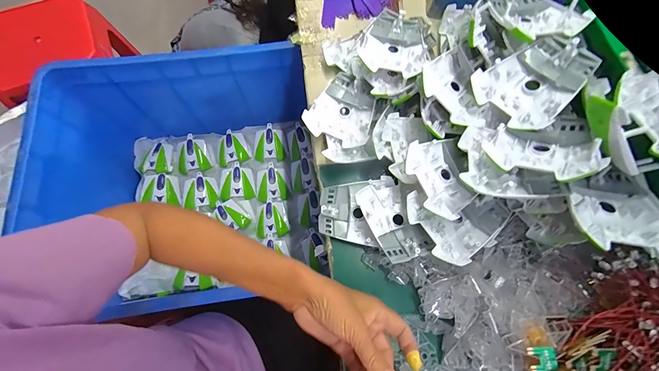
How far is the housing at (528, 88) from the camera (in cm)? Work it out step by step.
Endpoints: (578, 43), (507, 125)
Actual span ≈ 12.8 cm
Span in pixels = √((578 − 507)² + (125 − 43)²) = 108 px
Focal length ≈ 290 px
Depth = focal length × actual span ÷ span in pixels = 290 × 12.8 ÷ 108 = 34.4 cm
